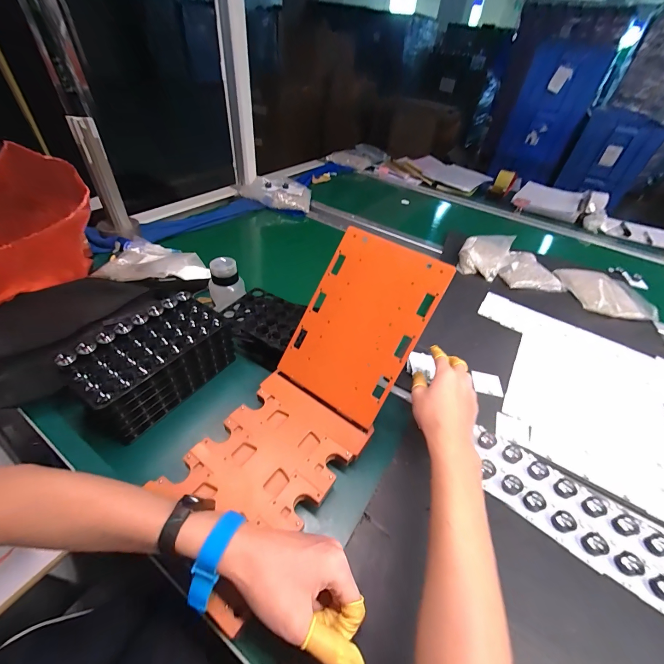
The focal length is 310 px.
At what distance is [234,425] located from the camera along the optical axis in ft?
1.309

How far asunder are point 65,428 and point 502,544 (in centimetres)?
57.3

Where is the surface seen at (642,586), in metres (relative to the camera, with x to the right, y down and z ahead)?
(0.337, 0.276, 0.332)

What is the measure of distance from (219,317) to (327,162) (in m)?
1.141

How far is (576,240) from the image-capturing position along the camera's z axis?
3.472ft

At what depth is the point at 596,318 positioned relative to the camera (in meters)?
0.676

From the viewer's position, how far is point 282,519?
13.02 inches

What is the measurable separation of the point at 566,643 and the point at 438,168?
1.438m

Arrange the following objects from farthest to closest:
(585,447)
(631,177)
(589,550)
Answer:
(631,177)
(585,447)
(589,550)

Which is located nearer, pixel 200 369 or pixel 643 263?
pixel 200 369

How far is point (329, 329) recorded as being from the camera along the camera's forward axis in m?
0.430

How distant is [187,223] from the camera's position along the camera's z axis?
0.834 meters

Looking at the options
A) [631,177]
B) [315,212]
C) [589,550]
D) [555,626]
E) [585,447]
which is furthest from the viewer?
[631,177]

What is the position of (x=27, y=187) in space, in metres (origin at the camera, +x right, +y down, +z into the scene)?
(-0.513, -0.244, 0.515)

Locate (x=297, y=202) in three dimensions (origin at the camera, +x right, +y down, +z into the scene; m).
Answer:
(-0.105, -0.396, 0.938)

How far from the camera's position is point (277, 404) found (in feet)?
1.404

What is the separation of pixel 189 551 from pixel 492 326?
617 millimetres

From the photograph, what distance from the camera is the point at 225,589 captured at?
28.2 cm

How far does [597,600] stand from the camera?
0.324 metres

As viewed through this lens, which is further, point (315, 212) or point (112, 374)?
point (315, 212)

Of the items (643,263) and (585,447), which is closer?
(585,447)

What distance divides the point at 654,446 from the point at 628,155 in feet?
6.995

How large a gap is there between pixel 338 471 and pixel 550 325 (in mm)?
545
